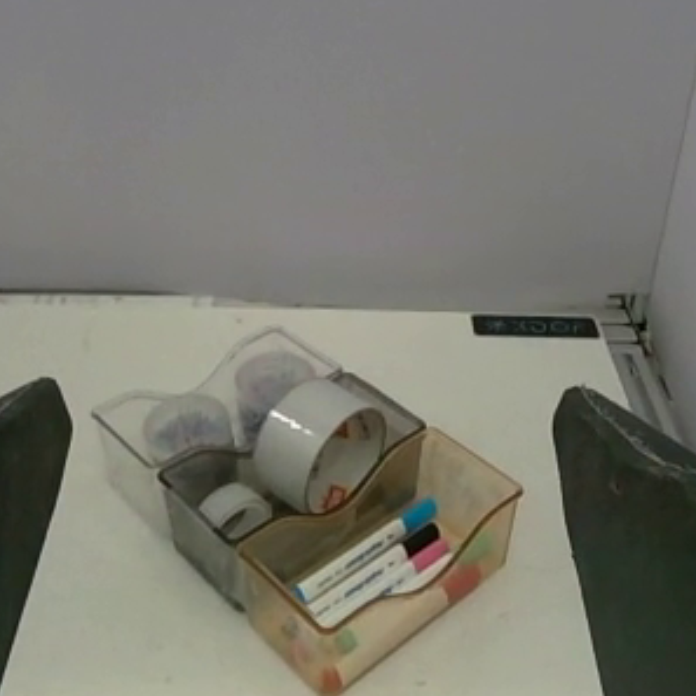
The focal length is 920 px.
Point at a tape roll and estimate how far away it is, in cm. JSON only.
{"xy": [324, 434], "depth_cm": 56.8}
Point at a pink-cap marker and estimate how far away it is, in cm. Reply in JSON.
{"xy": [411, 568], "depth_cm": 57.2}
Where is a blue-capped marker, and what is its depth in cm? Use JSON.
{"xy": [422, 512], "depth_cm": 60.7}
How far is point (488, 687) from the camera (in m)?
0.513
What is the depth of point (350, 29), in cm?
74.3
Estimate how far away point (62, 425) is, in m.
0.150
